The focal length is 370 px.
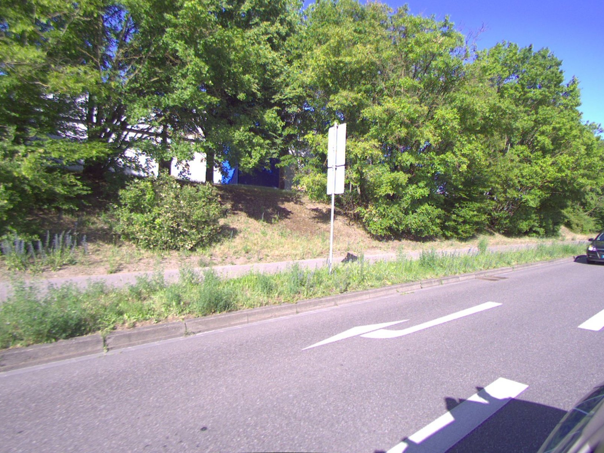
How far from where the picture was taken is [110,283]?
6.31m

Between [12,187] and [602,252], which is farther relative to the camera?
[602,252]

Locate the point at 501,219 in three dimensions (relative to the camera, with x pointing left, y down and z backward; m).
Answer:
(-14.86, -0.52, -28.78)

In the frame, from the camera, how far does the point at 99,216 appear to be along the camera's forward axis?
10716 mm

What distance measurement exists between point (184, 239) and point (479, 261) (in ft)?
30.7

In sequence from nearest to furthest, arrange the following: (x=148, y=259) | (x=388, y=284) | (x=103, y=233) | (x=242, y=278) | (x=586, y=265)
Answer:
(x=242, y=278) → (x=388, y=284) → (x=148, y=259) → (x=103, y=233) → (x=586, y=265)

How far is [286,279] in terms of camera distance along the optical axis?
7.50 metres

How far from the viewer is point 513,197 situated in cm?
2774

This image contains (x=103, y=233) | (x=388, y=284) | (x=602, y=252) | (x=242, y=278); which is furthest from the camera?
(x=602, y=252)

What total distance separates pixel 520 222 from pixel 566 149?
5491 millimetres

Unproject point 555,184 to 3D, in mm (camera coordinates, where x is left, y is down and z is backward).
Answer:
(-18365, -2939, -28107)

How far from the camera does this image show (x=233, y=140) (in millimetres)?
11986

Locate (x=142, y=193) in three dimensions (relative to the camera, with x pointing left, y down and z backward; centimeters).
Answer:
(451, -89, -1041)

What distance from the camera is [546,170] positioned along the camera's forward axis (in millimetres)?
24564

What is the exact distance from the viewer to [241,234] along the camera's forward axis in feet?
42.6

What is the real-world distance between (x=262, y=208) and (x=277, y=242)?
3.51m

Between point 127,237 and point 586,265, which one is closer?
point 127,237

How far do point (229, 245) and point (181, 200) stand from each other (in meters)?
1.98

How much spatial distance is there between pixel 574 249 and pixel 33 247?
73.9ft

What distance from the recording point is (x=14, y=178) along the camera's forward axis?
25.3ft

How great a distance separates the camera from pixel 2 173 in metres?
7.73

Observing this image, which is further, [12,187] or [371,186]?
[371,186]

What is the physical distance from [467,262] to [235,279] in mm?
8026
